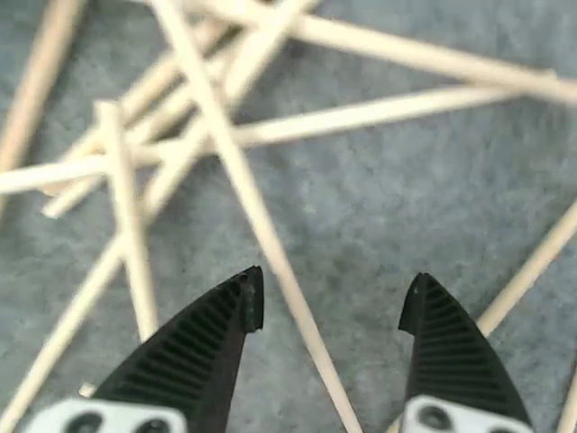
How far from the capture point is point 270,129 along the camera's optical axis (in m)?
0.11

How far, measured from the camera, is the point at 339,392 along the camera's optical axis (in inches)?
5.98

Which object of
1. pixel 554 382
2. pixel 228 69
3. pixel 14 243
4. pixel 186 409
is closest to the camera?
pixel 186 409

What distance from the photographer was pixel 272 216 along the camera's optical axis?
0.415 feet

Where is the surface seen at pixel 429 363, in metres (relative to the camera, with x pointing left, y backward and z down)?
(-0.029, -0.089, 0.032)

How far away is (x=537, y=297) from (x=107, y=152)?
14.6 centimetres

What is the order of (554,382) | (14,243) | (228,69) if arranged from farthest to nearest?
(554,382) → (14,243) → (228,69)

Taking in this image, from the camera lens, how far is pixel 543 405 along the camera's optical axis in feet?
0.53

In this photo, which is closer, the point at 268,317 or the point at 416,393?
the point at 416,393

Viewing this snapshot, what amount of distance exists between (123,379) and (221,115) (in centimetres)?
6.4

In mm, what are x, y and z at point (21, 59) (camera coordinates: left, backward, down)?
(71, -105, -41)

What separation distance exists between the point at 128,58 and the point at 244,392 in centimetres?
11.8

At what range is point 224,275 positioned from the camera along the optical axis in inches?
5.23

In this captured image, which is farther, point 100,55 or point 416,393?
point 100,55

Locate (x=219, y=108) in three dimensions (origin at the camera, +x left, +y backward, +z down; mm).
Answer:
(20, -103, -28)

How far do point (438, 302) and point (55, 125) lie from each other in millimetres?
116

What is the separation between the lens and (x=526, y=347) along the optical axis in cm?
15.1

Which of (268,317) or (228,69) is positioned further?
(268,317)

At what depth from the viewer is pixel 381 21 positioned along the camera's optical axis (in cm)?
10.8

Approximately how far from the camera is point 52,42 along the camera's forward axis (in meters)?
0.10

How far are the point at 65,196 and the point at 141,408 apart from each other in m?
0.07

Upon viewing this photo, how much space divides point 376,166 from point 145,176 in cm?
6.9

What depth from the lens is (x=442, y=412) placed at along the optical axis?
7.3 cm
